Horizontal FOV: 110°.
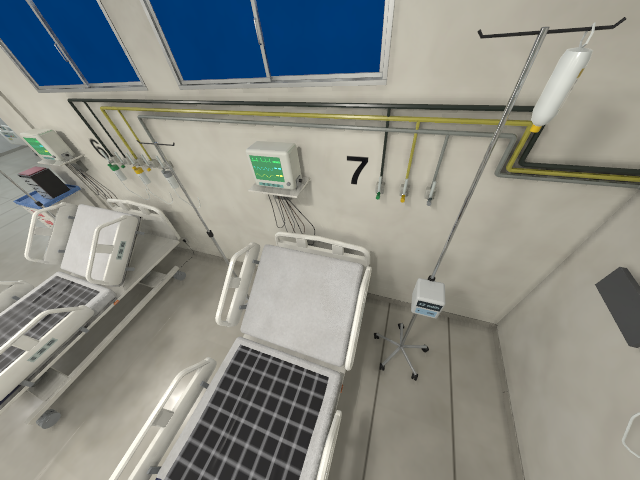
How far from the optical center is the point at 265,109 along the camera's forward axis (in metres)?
1.473

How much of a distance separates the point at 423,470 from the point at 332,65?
271.8 cm

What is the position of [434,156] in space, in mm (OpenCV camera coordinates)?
(675, -492, 1332)

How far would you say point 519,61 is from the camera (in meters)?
0.959

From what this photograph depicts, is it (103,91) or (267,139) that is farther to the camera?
(103,91)

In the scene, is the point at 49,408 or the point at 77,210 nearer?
the point at 49,408

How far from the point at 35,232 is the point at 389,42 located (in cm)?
350.8

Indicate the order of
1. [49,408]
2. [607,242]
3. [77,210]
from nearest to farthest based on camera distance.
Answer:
1. [607,242]
2. [49,408]
3. [77,210]

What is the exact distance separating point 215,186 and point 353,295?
1.634 m

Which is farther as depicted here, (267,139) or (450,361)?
(450,361)

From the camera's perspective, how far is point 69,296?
2177 mm

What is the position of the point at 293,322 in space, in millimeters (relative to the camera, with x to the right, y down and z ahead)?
(-199, 621, 1700)

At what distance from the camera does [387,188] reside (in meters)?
1.579

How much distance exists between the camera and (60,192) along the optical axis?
284.7cm

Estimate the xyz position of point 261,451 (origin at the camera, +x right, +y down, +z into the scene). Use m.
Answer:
(-0.334, 1.206, 1.289)

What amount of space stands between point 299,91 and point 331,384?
6.053 feet

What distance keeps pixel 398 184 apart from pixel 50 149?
341.8 centimetres

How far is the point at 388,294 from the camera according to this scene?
2.466 m

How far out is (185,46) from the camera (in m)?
1.380

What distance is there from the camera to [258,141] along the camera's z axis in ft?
5.164

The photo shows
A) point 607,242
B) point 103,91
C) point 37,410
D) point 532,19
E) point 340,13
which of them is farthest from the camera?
point 37,410

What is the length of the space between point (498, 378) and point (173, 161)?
3.517 m

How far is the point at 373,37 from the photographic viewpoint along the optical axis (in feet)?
3.579
